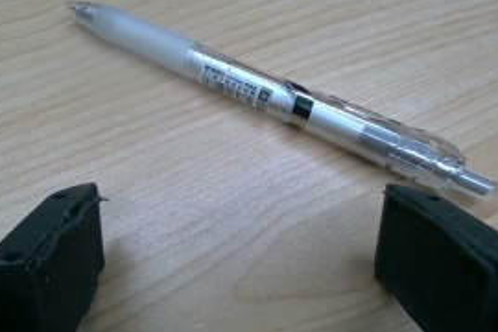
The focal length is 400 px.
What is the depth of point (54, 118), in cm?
13.0
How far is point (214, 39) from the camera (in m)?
0.15
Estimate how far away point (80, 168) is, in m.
0.12
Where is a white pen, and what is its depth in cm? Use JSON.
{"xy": [401, 146], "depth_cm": 11.4}
